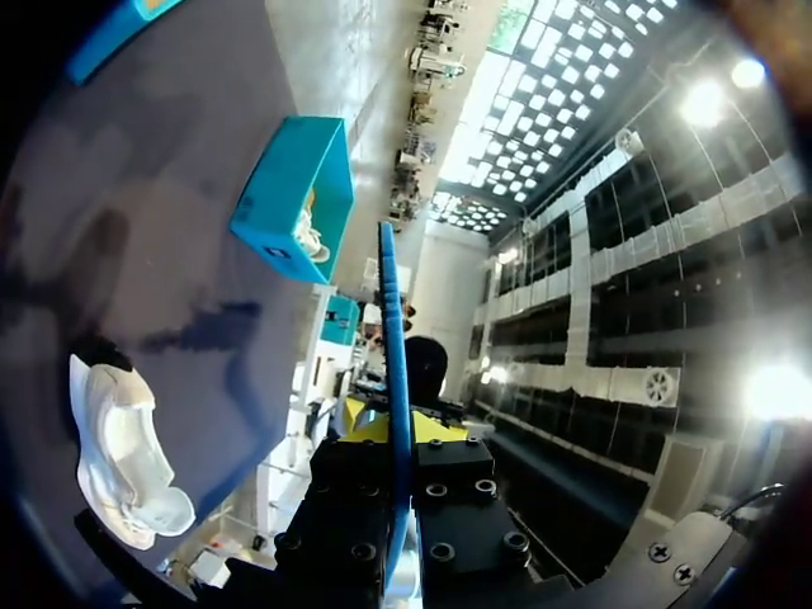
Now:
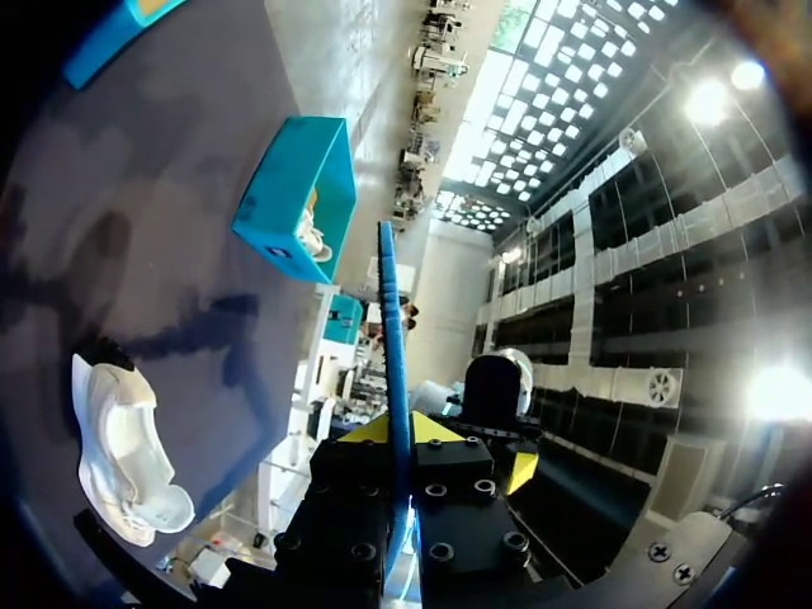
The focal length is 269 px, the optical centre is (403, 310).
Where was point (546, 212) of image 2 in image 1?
[542, 213]
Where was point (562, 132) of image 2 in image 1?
[558, 133]
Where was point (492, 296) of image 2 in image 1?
[489, 296]
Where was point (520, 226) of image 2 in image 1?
[516, 227]
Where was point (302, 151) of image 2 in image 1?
[300, 151]
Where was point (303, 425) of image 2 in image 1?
[301, 426]
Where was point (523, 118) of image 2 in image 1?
[519, 119]
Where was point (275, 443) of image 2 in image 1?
[274, 444]
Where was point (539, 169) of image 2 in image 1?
[536, 170]
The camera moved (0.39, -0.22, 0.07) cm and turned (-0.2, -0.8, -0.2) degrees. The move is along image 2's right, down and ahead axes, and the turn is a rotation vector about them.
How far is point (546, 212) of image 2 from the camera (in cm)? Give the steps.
Match in image 1: (542, 213)
Lens distortion: too large to triangulate
Depth ~ 721.0 cm
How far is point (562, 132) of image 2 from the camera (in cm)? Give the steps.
Match in image 1: (558, 133)
Lens distortion: too large to triangulate
Depth ~ 506.8 cm
